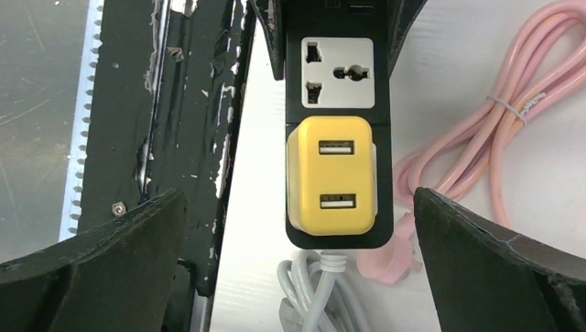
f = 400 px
From where the camera is, is pixel (319,90) the more distant one compared to pixel (230,121)?
no
From where the camera is, is pixel (24,68) the more distant one compared to pixel (479,212)?
yes
From where the camera is, is pixel (357,27) the more distant one compared to pixel (185,37)?
no
Depth to pixel (288,36), please. Measure in m. Tell me briefly.
0.183 m from the camera.
